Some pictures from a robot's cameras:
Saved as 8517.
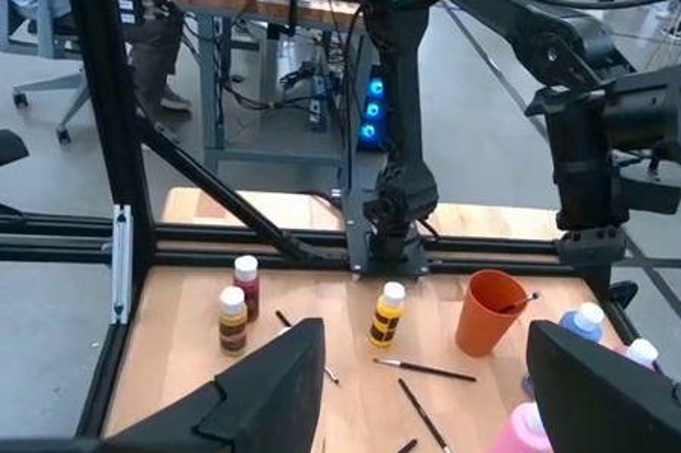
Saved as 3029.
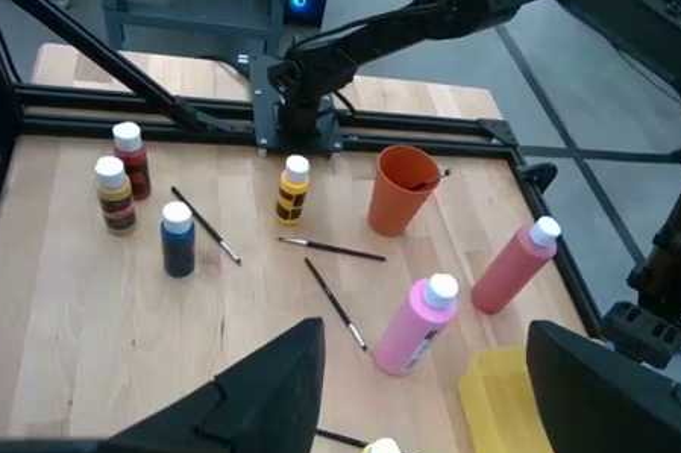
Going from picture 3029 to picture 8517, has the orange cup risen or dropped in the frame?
dropped
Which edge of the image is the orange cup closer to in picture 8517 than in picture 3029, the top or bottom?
bottom
